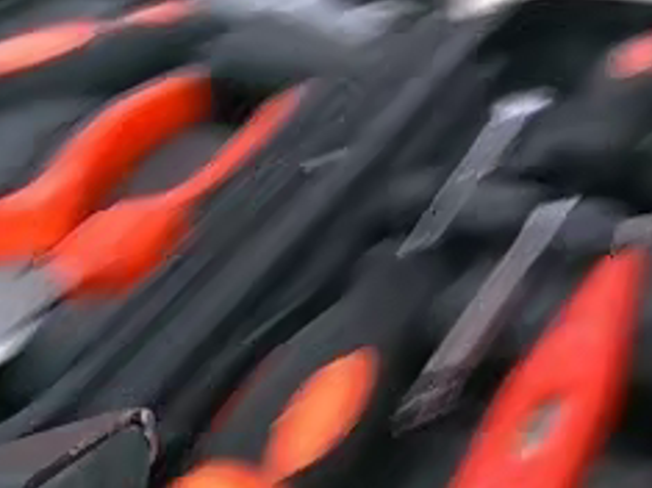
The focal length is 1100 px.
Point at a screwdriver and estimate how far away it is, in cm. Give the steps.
Position in the image: (559, 403)
Opposite edges: (488, 405), (592, 457)
Apparent size = √((592 - 488)² + (457 - 405)²) = 116 px
Actual size ≈ 2.1 cm
Distance from the camera = focal length × actual size / apparent size = 1100 × 2.1 / 116 = 19.9 cm
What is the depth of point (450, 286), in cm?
22.4
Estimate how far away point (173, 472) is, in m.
0.181
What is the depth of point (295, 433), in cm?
18.3
